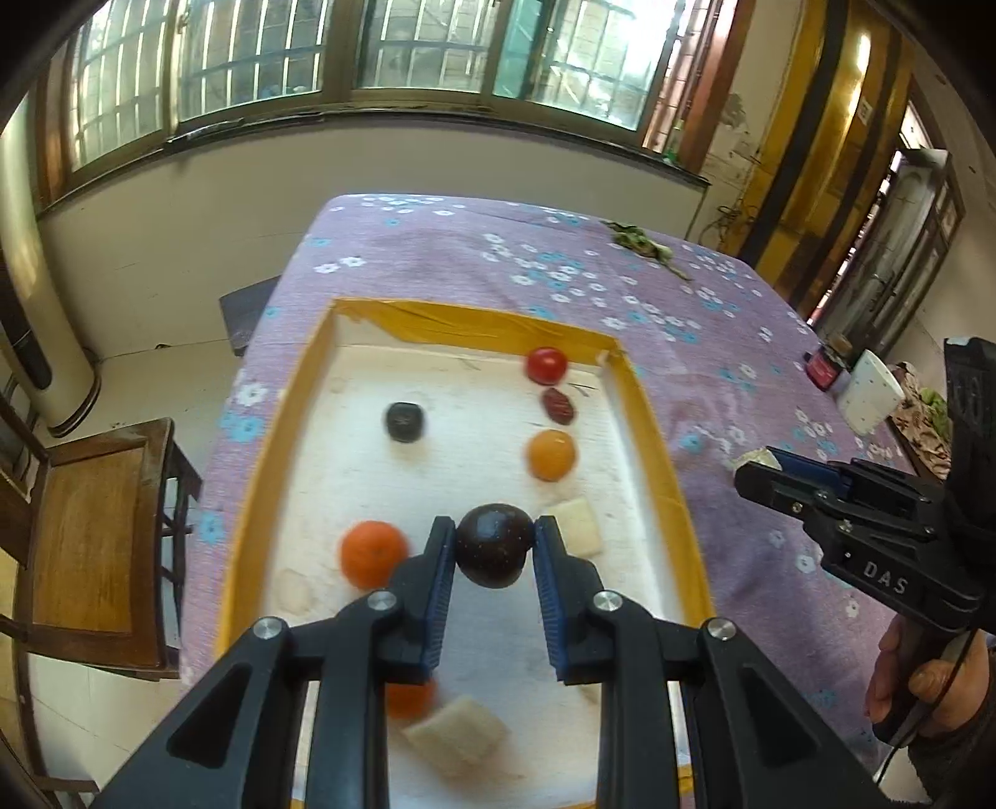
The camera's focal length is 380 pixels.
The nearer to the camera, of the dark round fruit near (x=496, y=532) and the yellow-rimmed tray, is the dark round fruit.
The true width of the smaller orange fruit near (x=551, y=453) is 30mm.
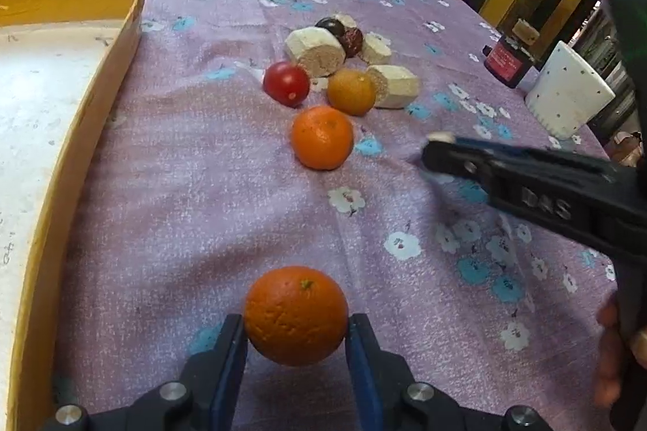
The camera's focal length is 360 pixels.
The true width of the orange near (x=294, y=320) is 33mm.
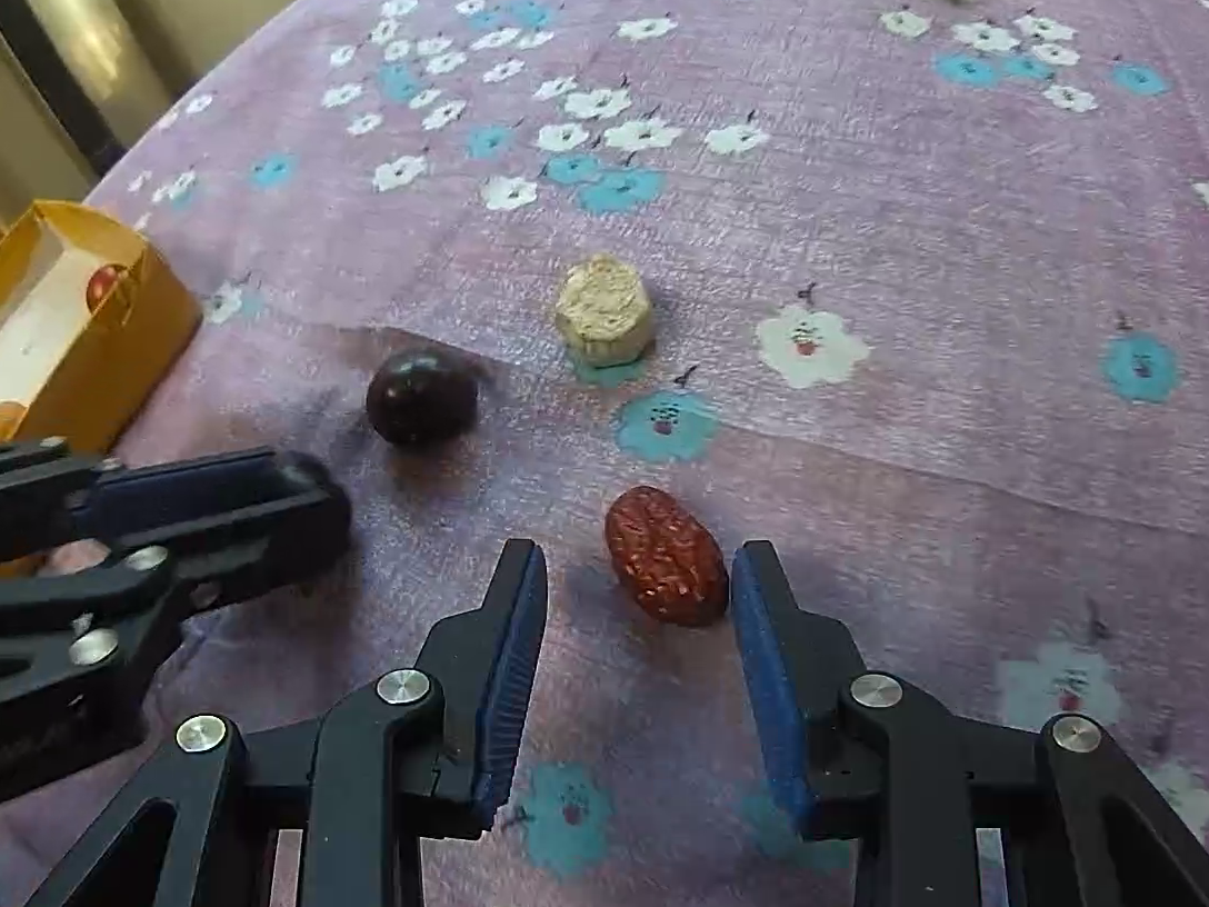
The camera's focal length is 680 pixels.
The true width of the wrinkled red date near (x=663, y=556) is 19mm.
